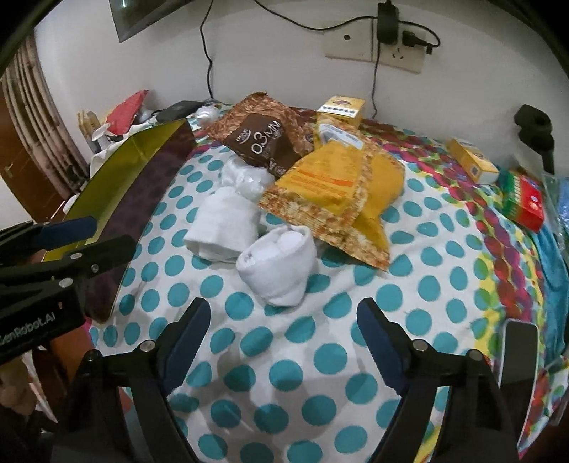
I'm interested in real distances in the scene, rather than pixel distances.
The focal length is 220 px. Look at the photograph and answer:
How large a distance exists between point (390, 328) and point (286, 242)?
0.09 m

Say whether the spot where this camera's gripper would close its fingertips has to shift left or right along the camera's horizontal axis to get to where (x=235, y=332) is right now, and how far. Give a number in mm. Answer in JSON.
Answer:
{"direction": "left", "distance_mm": 38}

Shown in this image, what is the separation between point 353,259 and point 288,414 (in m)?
0.13

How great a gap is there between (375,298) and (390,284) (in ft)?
0.06

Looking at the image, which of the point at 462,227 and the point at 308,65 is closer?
the point at 462,227

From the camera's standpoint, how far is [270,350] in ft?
0.48

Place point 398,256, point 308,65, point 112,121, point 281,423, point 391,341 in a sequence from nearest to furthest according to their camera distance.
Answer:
point 391,341
point 281,423
point 398,256
point 308,65
point 112,121

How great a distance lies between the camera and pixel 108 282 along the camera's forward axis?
0.17 m

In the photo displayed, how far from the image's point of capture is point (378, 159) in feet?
0.62

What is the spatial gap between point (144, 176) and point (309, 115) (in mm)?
296

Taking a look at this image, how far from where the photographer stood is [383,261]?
16.6 cm

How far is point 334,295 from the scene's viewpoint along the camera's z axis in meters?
0.17

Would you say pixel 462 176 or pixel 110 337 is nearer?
pixel 110 337

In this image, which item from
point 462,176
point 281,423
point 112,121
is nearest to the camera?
point 281,423

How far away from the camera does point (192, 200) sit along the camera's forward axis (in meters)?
0.25

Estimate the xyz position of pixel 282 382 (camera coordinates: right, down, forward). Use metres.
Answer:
(-0.001, 0.099, 0.132)

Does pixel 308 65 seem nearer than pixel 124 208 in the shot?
No

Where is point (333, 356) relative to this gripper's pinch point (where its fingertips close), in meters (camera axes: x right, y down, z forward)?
(0.034, 0.045, 0.010)

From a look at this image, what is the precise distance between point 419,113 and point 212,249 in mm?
386

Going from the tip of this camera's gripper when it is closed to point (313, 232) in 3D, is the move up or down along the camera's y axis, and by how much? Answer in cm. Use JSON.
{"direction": "up", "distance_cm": 4.4}

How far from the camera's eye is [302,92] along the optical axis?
360 mm

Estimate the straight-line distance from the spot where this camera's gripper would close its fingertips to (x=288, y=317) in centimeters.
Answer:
3.7

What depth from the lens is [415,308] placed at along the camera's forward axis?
0.15 m

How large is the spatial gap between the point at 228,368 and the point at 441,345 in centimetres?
16.8

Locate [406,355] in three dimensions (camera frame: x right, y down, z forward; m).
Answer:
(0.044, 0.041, 0.062)

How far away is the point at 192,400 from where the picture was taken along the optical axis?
0.412 ft

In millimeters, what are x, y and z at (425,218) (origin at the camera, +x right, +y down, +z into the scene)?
(150, -25, 197)
